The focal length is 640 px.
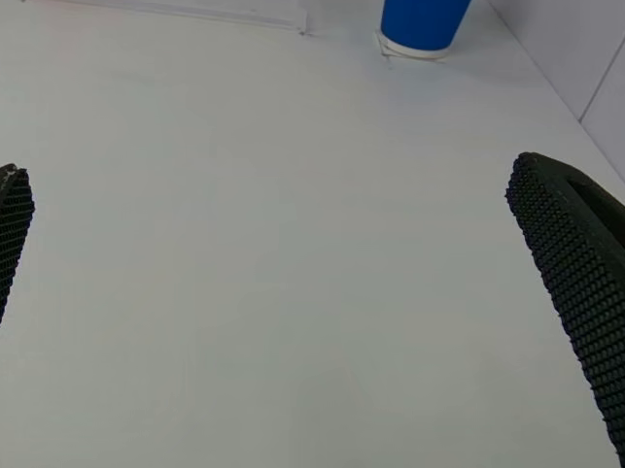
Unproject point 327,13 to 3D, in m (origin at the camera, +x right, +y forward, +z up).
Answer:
(0.012, 0.558, 0.195)

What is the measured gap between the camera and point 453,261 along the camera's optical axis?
33.6 cm

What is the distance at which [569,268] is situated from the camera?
0.367ft

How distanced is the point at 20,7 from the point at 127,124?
18.9cm

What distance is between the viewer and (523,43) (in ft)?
1.898

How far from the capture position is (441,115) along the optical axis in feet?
1.486

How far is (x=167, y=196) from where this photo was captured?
12.88 inches

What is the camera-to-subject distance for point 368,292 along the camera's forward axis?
305mm

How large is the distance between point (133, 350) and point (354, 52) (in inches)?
13.11

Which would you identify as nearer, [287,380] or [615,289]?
[615,289]

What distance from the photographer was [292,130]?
0.401 m

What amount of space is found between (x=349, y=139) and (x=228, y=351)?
0.189 metres

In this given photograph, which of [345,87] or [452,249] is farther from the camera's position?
[345,87]

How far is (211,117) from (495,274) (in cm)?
18.9

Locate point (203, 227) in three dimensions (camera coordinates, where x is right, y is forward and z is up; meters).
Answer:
(-0.055, 0.316, 0.003)

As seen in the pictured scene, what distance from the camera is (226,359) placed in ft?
0.847

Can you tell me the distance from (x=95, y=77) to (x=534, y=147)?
0.297 meters

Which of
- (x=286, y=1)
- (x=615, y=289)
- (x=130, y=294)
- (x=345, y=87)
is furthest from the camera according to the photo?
(x=286, y=1)

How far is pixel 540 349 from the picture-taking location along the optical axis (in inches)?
11.83

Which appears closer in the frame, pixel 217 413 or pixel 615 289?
pixel 615 289

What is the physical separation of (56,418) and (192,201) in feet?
0.458

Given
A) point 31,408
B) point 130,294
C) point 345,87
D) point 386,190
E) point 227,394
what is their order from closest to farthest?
1. point 31,408
2. point 227,394
3. point 130,294
4. point 386,190
5. point 345,87

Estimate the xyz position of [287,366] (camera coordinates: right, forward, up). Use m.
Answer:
(-0.011, 0.263, -0.054)
